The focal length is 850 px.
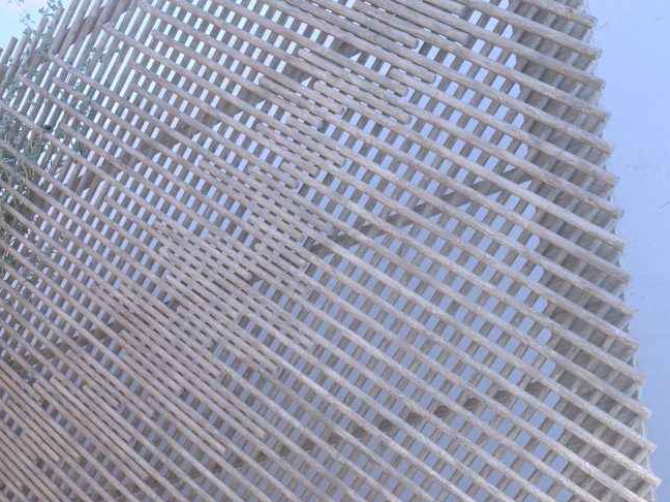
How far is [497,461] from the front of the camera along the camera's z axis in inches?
116

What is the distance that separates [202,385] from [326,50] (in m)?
1.39

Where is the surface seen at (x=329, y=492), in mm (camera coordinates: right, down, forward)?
(-11, 885, 3245)

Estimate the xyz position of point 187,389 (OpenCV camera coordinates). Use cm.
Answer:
(-62, 55, 367)

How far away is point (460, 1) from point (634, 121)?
110 centimetres

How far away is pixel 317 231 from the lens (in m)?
3.63

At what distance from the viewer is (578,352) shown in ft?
9.98

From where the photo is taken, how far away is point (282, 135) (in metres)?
3.95

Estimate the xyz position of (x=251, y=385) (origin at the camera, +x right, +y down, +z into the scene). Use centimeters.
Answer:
(-33, 51, 352)

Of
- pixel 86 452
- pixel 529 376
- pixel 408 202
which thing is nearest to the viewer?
pixel 529 376

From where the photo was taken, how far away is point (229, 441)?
3478mm

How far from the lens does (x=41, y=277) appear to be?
4310 mm

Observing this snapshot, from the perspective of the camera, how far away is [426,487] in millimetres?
3077

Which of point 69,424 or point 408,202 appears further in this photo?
point 69,424

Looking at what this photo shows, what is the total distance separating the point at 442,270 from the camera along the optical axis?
460 cm

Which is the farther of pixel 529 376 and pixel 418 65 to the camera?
pixel 418 65

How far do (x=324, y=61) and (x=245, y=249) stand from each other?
766 mm

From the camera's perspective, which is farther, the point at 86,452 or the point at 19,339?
the point at 19,339

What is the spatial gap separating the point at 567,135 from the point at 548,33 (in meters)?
0.35

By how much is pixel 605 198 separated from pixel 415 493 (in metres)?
1.16

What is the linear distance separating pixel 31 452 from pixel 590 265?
2607mm

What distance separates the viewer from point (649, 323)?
391 centimetres

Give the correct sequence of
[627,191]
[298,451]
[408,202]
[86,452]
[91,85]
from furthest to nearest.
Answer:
[91,85] > [627,191] > [86,452] > [408,202] > [298,451]
